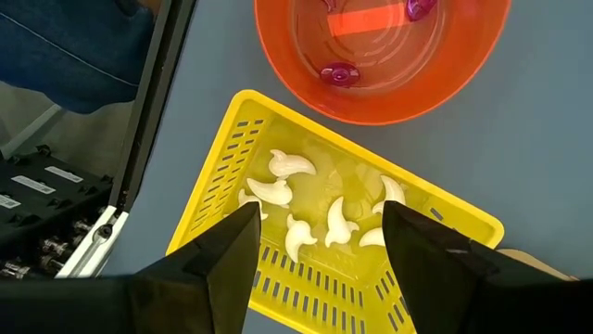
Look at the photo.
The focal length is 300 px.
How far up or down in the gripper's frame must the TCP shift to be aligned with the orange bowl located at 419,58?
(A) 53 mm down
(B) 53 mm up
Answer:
B
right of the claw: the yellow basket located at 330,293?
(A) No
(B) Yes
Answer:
B
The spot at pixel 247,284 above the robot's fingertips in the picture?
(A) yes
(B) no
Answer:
B
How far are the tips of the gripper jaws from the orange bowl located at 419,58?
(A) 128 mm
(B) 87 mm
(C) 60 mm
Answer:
A
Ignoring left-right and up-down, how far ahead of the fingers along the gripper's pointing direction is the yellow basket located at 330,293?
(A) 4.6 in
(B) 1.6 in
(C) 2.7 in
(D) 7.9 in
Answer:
C
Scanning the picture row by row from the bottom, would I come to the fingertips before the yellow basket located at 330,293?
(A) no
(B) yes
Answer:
A
